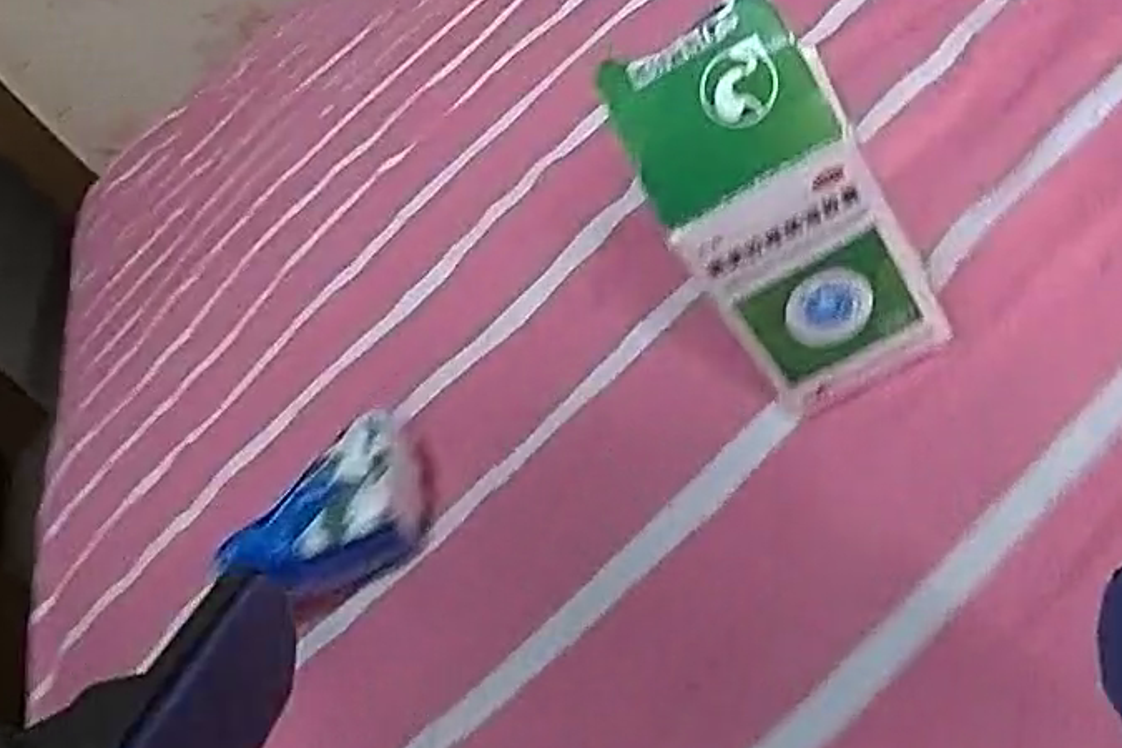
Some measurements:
If I flick the torn green-and-white box at (x=737, y=130) sideways toward whichever left-or-right border of the image is closest, does it go right or left? Right
Someone sharing the camera's viewpoint is told to glance toward the torn green-and-white box at (x=737, y=130). With 12 o'clock straight ahead, should they glance nearer 9 o'clock or 3 o'clock? 3 o'clock
